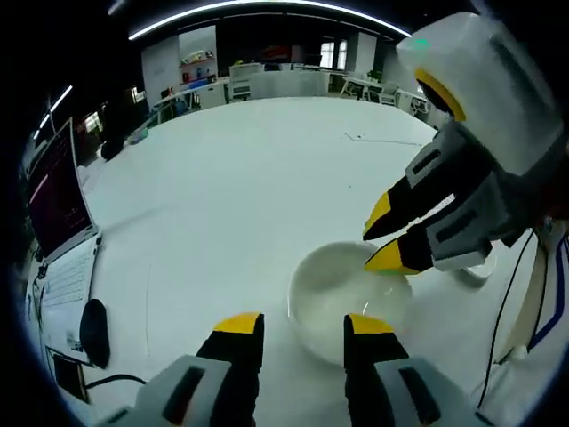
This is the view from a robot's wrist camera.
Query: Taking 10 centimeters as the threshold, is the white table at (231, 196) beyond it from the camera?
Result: yep
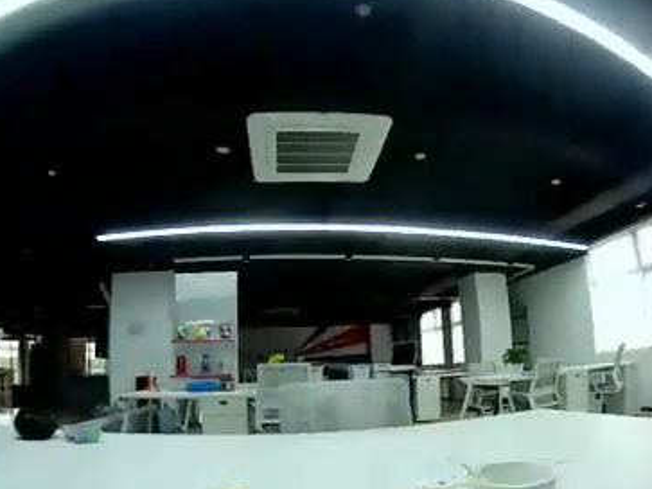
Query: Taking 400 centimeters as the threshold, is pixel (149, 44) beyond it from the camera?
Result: nope
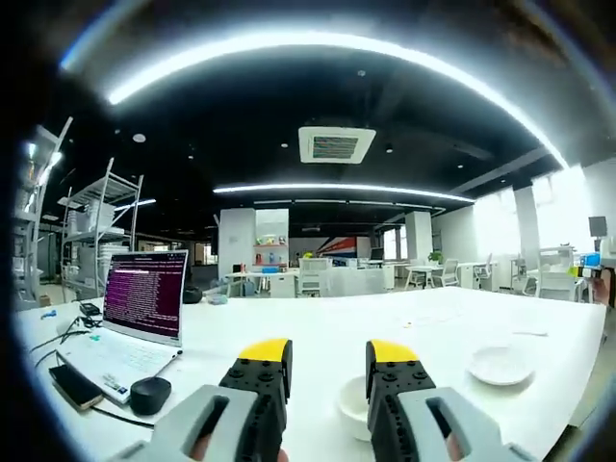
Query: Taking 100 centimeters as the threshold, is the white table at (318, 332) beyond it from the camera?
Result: nope
